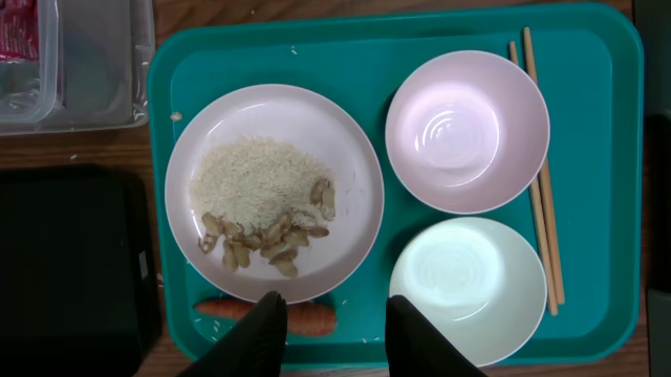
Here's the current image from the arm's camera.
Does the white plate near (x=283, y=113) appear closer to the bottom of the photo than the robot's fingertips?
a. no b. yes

a

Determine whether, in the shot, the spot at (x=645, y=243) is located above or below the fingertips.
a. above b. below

a

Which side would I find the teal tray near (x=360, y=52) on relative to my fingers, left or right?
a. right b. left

a

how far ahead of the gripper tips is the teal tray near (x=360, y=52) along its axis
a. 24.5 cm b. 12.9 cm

a

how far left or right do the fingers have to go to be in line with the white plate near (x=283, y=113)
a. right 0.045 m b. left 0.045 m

b

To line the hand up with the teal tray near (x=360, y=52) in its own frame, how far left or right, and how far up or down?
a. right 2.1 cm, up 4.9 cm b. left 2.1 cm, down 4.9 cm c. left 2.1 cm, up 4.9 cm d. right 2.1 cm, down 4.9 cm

a

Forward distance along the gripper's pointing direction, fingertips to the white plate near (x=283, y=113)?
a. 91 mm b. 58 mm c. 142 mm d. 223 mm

d

